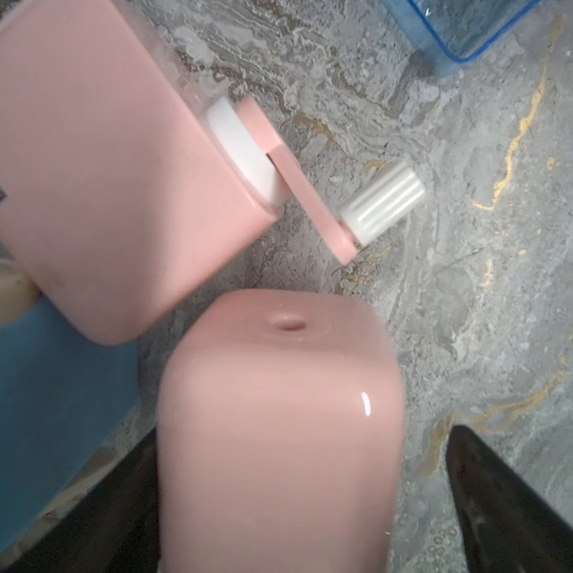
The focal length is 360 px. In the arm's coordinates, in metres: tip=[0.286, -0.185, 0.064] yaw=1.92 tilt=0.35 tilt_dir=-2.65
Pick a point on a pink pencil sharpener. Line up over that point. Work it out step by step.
Pink pencil sharpener: pixel (280, 414)
Where the gripper would land: (314, 448)
Error right in the picture ≈ -0.005 m
Error up in the picture ≈ 0.023 m
Picture right, in the arm's axes = (cos(yaw), sin(yaw)) = (cos(1.92), sin(1.92)) = (-0.342, 0.940)
Picture up, in the arm's axes = (-sin(yaw), cos(yaw)) = (-0.940, -0.342)
Move = error right * picture right + error up * picture up = -0.005 * (-0.342, 0.940) + 0.023 * (-0.940, -0.342) = (-0.020, -0.013) m
Target = tip + move = (0.286, -0.185) + (-0.020, -0.013) = (0.266, -0.198) m
Distance to move = sqrt((-0.020)^2 + (-0.013)^2) = 0.024 m
Already lined up (within 0.02 m)? 0.024 >= 0.02, so no
